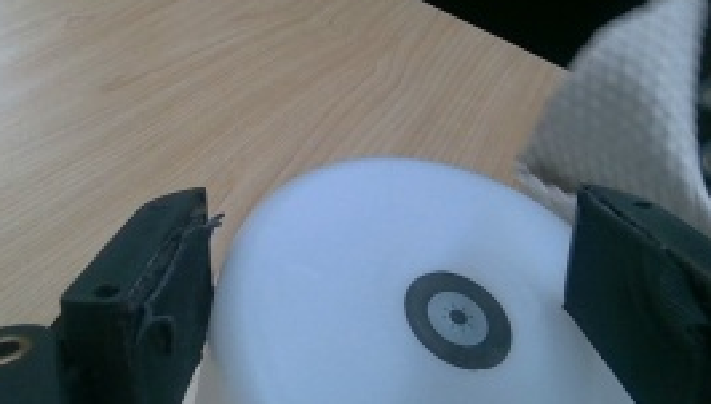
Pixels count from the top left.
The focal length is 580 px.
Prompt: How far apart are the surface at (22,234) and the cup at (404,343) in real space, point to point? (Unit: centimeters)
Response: 18.9 centimeters

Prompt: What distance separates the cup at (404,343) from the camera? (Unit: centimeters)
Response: 10.1 centimeters

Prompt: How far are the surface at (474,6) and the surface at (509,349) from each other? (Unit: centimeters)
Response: 52.5 centimeters

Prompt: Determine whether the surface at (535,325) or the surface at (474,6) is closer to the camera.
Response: the surface at (535,325)

